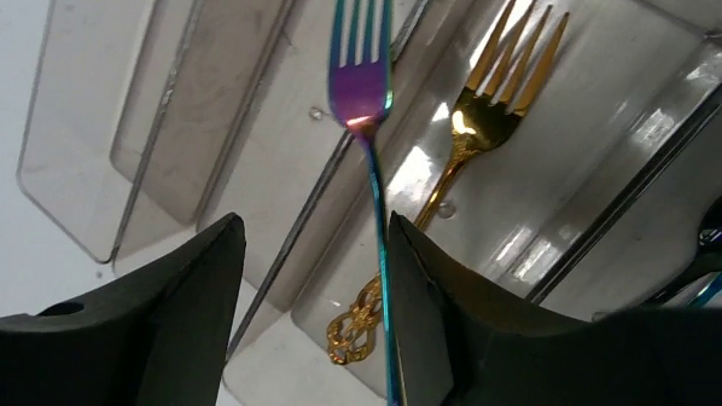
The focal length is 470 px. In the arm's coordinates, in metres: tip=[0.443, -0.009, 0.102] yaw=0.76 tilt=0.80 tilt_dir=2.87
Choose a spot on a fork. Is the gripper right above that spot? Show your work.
Fork: pixel (498, 94)
Spot straight below the gripper: (406, 175)
Offset right in the image ≈ 0.039 m
Offset up in the image ≈ 0.039 m
Image right, in the arm's axes = (cos(yaw), sin(yaw)) = (cos(0.76), sin(0.76)) = (0.725, 0.689)
Image up, in the arm's axes = (-sin(yaw), cos(yaw)) = (-0.689, 0.725)
Move = offset right × image right + offset up × image up = 0.039 × (0.725, 0.689) + 0.039 × (-0.689, 0.725) = (0.001, 0.055) m
Target = tip + move = (0.443, -0.009) + (0.001, 0.055) = (0.444, 0.046) m
Length of the move = √(0.001² + 0.055²) = 0.055 m
Lined up (within 0.02 m)? 0.055 ≥ 0.02, so no
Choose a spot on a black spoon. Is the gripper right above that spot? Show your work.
Black spoon: pixel (710, 250)
Spot straight below the gripper: (406, 175)
Offset right in the image ≈ 0.118 m
Offset up in the image ≈ -0.014 m
Image right, in the arm's axes = (cos(yaw), sin(yaw)) = (cos(0.76), sin(0.76)) = (0.725, 0.689)
Image up, in the arm's axes = (-sin(yaw), cos(yaw)) = (-0.689, 0.725)
Move = offset right × image right + offset up × image up = 0.118 × (0.725, 0.689) + (-0.014) × (-0.689, 0.725) = (0.095, 0.071) m
Target = tip + move = (0.443, -0.009) + (0.095, 0.071) = (0.538, 0.062) m
Length of the move = √(0.095² + 0.071²) = 0.119 m
Lined up (within 0.02 m)? 0.119 ≥ 0.02, so no
